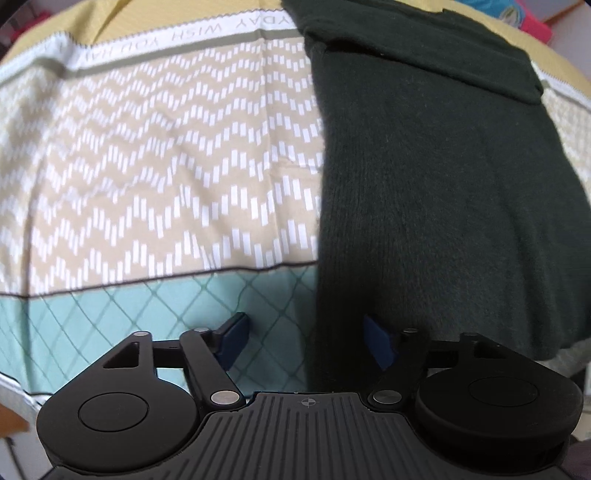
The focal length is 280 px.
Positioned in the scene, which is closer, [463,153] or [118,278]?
[118,278]

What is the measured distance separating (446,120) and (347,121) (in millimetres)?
110

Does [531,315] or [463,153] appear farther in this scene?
[463,153]

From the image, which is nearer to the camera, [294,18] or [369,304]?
[369,304]

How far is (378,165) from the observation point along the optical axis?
7.57 inches

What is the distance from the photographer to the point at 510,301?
171 millimetres

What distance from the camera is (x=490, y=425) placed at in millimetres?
41

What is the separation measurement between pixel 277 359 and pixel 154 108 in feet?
0.822

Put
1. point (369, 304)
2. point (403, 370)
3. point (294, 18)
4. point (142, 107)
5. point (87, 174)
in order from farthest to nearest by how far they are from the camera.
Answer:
1. point (294, 18)
2. point (142, 107)
3. point (87, 174)
4. point (369, 304)
5. point (403, 370)

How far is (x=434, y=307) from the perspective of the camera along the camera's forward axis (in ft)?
0.547

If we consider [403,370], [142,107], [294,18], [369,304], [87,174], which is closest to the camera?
[403,370]

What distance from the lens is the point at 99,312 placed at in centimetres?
15.5

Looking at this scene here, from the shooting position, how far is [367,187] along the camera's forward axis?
18.5 centimetres

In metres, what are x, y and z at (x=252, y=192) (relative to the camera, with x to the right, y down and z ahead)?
(-0.037, -0.041, 0.188)

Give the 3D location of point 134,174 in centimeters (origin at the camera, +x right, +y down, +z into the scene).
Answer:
(-14.0, -6.2, 18.8)

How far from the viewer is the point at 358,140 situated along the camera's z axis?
0.198 metres

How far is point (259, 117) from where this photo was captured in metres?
0.213

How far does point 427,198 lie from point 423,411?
0.554 feet

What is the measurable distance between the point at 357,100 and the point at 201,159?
144mm

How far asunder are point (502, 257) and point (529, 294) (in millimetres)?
43

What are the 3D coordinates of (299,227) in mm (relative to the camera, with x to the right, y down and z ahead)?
(-4, -16, 183)

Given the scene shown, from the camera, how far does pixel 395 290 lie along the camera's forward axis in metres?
0.168

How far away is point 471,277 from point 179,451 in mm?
199
